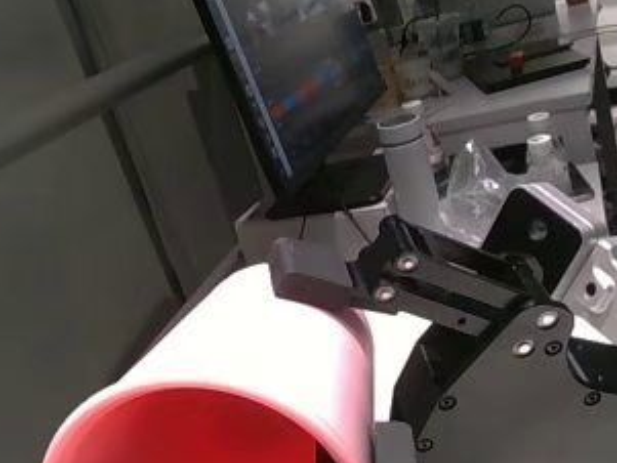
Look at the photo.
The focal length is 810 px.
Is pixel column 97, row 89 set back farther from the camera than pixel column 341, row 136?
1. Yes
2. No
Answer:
2.
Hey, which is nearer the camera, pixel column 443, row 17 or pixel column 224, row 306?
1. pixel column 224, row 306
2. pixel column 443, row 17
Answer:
1.
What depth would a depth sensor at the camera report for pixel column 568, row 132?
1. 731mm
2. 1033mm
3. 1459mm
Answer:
3.
